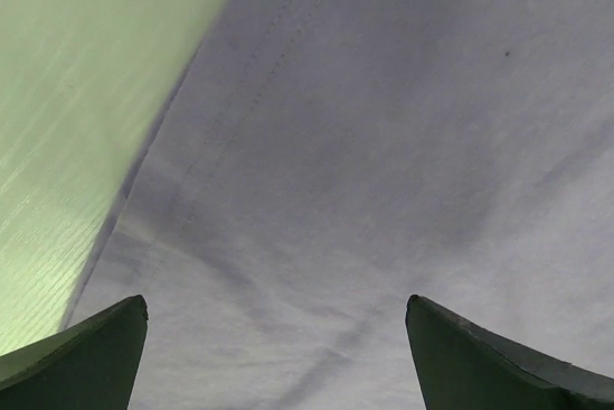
The gap between the jaw tips and the cloth at column 370, row 142 is about 6.3 centimeters.
